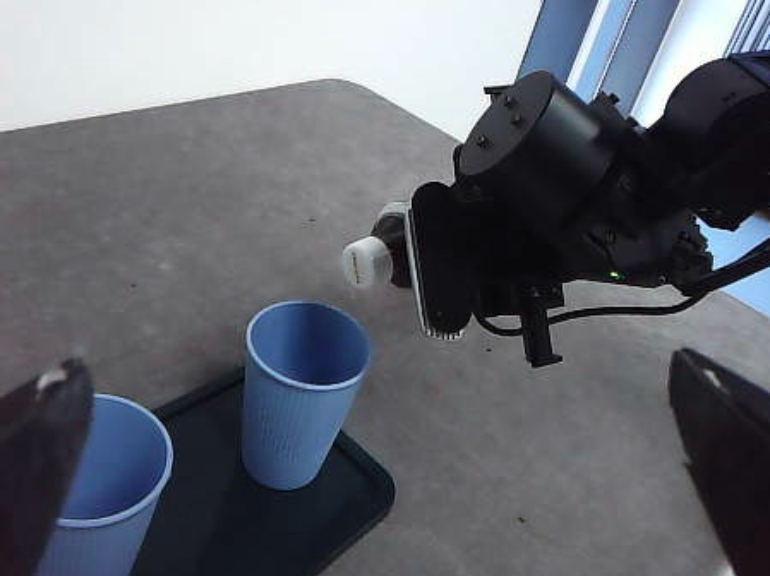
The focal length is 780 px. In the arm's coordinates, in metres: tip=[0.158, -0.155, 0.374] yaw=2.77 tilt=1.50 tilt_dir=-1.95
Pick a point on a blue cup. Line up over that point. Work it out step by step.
Blue cup: pixel (307, 364)
Going straight down, the gripper lands: below the image
Offset right in the image ≈ -0.002 m
Offset up in the image ≈ 0.351 m
Image right, in the arm's axes = (cos(yaw), sin(yaw)) = (cos(2.77), sin(2.77)) = (-0.932, 0.363)
Image up, in the arm's axes = (-sin(yaw), cos(yaw)) = (-0.363, -0.932)
Move = offset right × image right + offset up × image up = -0.002 × (-0.932, 0.363) + 0.351 × (-0.363, -0.932) = (-0.126, -0.328) m
New position = tip + move = (0.158, -0.155) + (-0.126, -0.328) = (0.032, -0.483) m
Distance to move = √((-0.126)² + (-0.328)²) = 0.351 m
Already lined up (within 0.02 m)? 0.351 ≥ 0.02, so no
